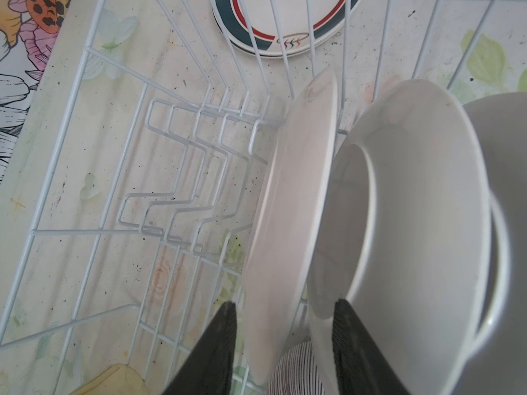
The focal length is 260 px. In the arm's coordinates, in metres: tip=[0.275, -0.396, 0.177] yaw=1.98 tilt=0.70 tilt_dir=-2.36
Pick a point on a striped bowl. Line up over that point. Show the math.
Striped bowl: at (297, 378)
Going straight down, the gripper lands at: (283, 319)
Error right in the image: about -0.022 m, ignoring height (the point only appears right of the landing spot because of the viewpoint)
Error up in the image: about -0.073 m
Image right, in the arm's axes = (cos(yaw), sin(yaw)) = (cos(1.98), sin(1.98)) = (-0.398, 0.917)
Image up, in the arm's axes = (-sin(yaw), cos(yaw)) = (-0.917, -0.398)
Move = error right * image right + error up * image up = -0.022 * (-0.398, 0.917) + (-0.073) * (-0.917, -0.398) = (0.076, 0.009) m
Goal = tip + move = (0.275, -0.396) + (0.076, 0.009) = (0.351, -0.387) m
Length of the move = sqrt(0.076^2 + 0.009^2) = 0.077 m
Already lined up (within 0.02 m)? 0.077 >= 0.02, so no
